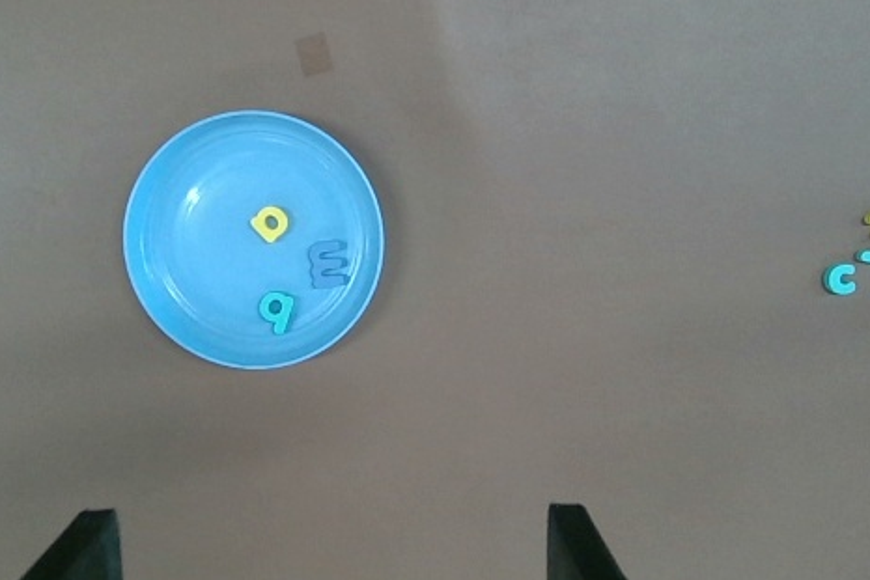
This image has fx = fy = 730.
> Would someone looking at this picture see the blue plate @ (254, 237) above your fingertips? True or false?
True.
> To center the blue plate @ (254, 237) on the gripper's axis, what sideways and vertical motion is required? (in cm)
Move 9.1 centimetres to the left and 3.4 centimetres up.
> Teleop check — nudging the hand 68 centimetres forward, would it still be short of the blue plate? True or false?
False.
